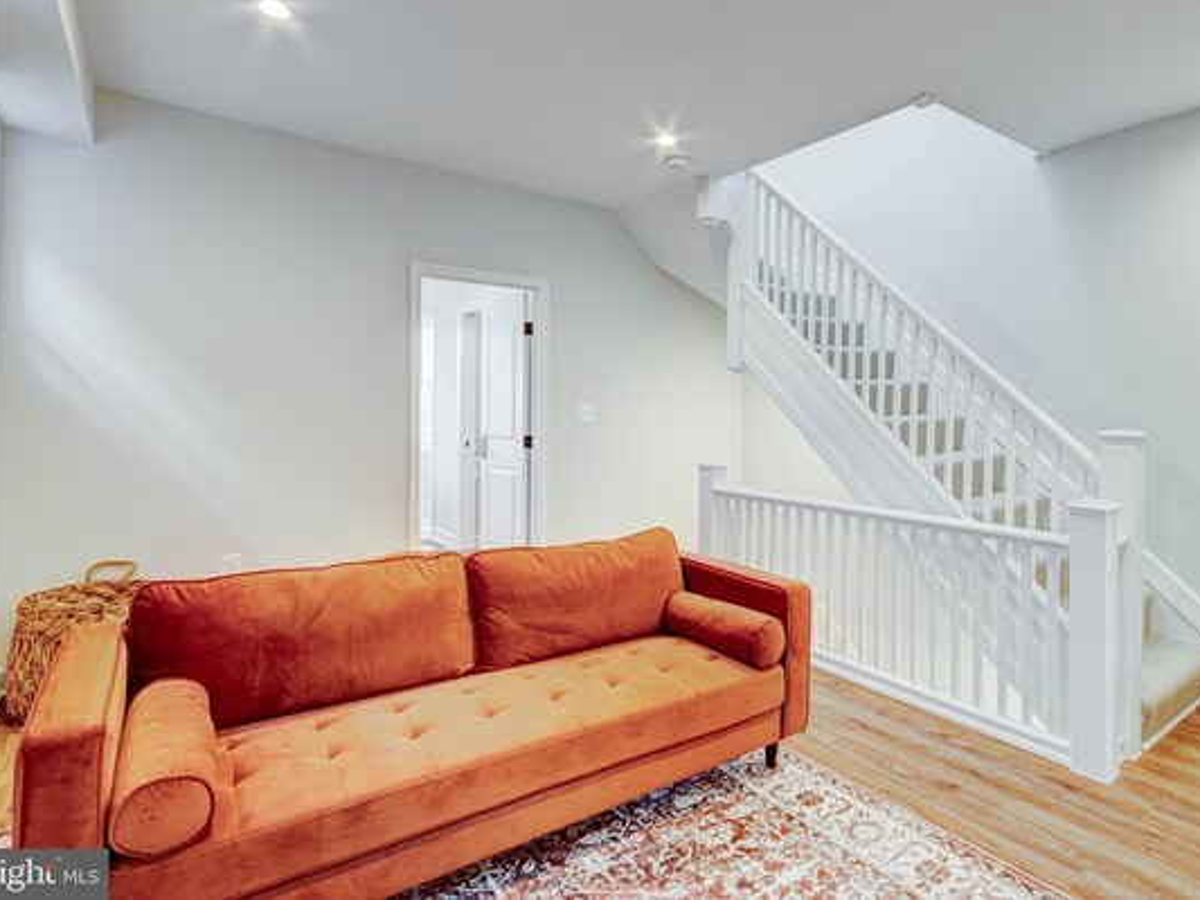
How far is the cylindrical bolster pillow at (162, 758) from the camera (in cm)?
135.0
